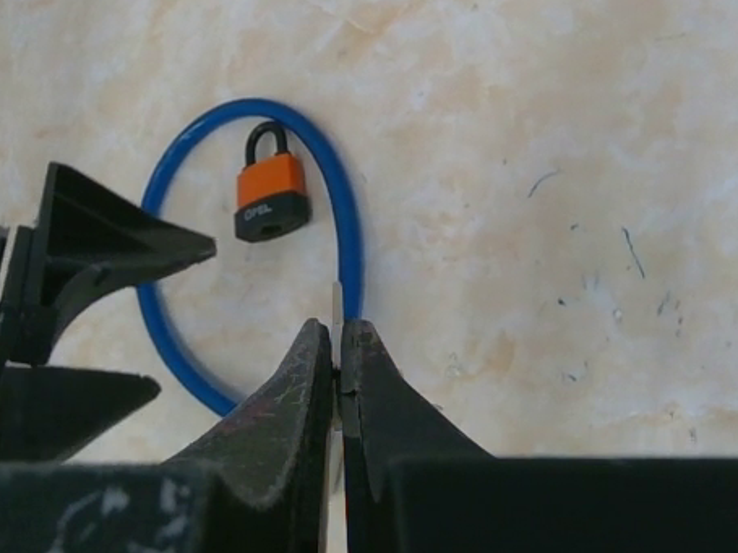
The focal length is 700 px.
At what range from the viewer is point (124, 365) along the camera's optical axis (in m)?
0.484

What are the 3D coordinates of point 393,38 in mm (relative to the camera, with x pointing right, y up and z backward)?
(14, 137, -397)

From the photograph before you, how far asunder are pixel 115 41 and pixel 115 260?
33.9 cm

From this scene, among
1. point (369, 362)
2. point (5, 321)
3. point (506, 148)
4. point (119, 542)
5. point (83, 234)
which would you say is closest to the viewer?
point (119, 542)

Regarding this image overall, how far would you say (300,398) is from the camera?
3.89 inches

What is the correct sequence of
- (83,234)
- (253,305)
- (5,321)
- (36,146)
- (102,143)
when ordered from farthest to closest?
(36,146) → (102,143) → (253,305) → (83,234) → (5,321)

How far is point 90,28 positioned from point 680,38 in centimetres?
46.2

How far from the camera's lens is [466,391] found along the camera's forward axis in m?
0.345

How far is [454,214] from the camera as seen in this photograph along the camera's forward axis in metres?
0.360

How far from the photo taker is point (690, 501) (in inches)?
1.32

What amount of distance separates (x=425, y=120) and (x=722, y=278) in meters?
0.168

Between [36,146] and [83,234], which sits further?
[36,146]

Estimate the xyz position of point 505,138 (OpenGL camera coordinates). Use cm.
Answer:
(6.9, 7.0, -35.1)

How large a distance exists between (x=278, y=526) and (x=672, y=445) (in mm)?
285

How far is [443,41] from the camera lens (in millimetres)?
378

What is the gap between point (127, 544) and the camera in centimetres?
3.2

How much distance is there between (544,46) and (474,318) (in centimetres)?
14.1

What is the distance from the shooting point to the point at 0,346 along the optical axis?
8.71 inches

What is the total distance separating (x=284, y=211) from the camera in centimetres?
39.8

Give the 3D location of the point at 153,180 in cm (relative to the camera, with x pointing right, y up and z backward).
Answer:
(-15.1, 6.7, -48.7)

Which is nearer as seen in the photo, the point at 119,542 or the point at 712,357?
the point at 119,542

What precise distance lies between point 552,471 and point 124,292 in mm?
494

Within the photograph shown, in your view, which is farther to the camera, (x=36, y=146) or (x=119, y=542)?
(x=36, y=146)
